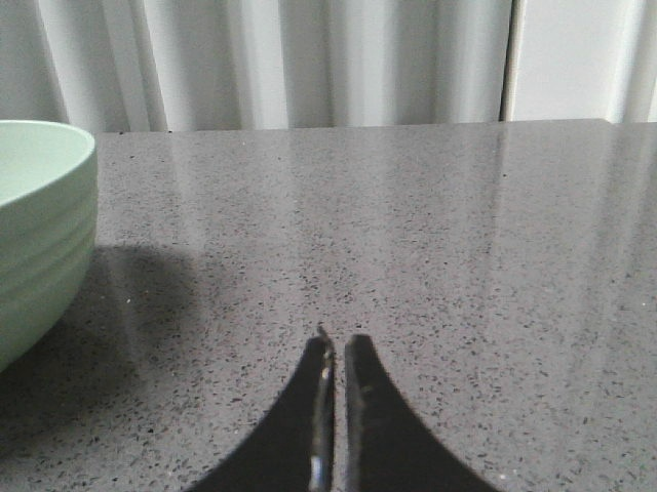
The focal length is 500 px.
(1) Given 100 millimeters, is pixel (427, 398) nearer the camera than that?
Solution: nope
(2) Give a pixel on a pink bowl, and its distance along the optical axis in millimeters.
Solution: No pink bowl in view, so I can't say.
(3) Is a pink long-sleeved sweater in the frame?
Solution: nope
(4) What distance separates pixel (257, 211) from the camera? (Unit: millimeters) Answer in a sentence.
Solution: Looking through the camera, pixel (257, 211) is about 406 millimeters away.
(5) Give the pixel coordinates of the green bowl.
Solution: (35, 227)
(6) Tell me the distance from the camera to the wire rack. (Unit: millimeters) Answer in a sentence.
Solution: I can't tell, because I don't see any wire rack.
